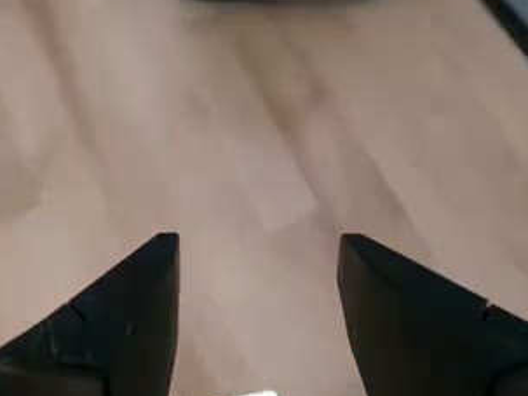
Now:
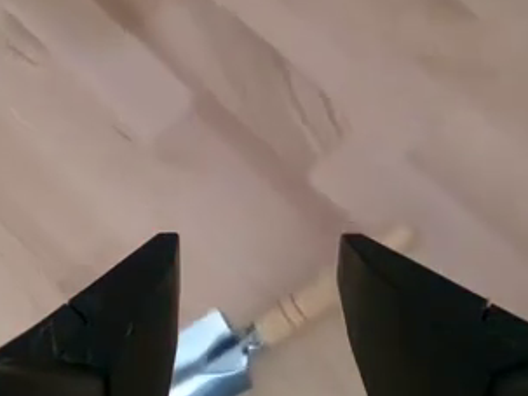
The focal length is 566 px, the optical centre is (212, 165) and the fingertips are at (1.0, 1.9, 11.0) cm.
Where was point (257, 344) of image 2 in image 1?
out of view
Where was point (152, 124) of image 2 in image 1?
[275, 216]
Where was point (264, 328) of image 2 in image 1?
out of view
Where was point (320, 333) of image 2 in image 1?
out of view
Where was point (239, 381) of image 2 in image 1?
out of view
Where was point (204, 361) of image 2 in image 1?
out of view
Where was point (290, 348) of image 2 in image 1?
out of view
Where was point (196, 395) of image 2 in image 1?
out of view
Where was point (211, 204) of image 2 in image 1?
[300, 300]
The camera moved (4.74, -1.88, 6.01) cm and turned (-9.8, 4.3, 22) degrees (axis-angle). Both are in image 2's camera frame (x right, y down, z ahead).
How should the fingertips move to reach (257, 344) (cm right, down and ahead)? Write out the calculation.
Same point in image 1: out of view, so can't triangulate
Estimated depth ≈ 29.0 cm
Right of the camera = (x - centre x) × depth / focal length = (257 - 212) × 29.0 / 566 = 2.3 cm
Down from the camera = (y - centre y) × depth / focal length = (344 - 165) × 29.0 / 566 = 9.2 cm
Offset = (right, down, depth) - fingertips = (2.3, 9.2, 29.0) - (1.0, 1.9, 11.0) = (1.3, 7.3, 18.0) cm
Is that point where the fingertips would close? no
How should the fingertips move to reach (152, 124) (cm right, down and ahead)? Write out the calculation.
Same point in image 1: (275, 216)
Lens distortion: small
Without the rotation = (275, 216) rotated by (9.8, -4.3, -22) degrees = (229, 102)
Shift in x = 229 - 152 = 77 px
Pixels from centre = 229 - 212 = 17 px
Depth = (focal length × move right - pixels from centre × move ahead) / shift = (566 × 4.74 - 17 × 6.01) / 77 = (2682.84 - 102.17) / 77 = 2580.67 / 77 = 33.5 cm
Right of the camera = (x - centre x) × depth / focal length = (152 - 212) × 33.5 / 566 = -3.6 cm
Down from the camera = (y - centre y) × depth / focal length = (124 - 165) × 33.5 / 566 = -2.4 cm
Offset = (right, down, depth) - fingertips = (-3.6, -2.4, 33.5) - (1.0, 1.9, 11.0) = (-4.6, -4.3, 22.5) cm
Is that point where the fingertips would close? no
